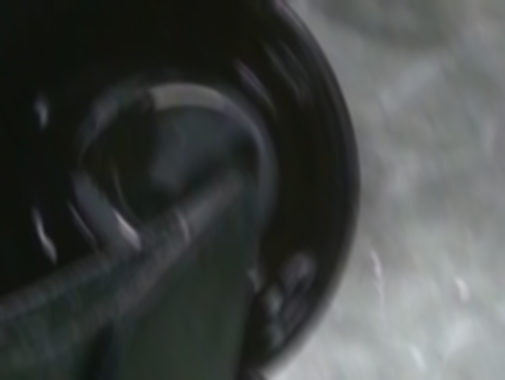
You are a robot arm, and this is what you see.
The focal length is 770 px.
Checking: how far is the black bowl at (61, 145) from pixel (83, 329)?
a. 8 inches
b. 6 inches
b. 6 inches

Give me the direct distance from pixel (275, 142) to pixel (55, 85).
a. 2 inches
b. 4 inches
a. 2 inches

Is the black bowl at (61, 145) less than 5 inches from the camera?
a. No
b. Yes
a. No

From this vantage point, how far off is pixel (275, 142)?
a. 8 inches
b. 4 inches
a. 8 inches

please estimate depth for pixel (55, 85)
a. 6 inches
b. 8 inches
b. 8 inches

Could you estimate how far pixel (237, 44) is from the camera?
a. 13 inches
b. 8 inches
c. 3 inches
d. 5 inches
b. 8 inches

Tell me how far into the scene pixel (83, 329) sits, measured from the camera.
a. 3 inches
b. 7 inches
a. 3 inches

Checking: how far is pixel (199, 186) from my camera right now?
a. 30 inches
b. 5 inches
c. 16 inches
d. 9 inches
d. 9 inches

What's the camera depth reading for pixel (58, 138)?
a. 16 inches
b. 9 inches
b. 9 inches

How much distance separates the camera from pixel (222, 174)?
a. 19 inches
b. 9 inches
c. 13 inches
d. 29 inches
b. 9 inches

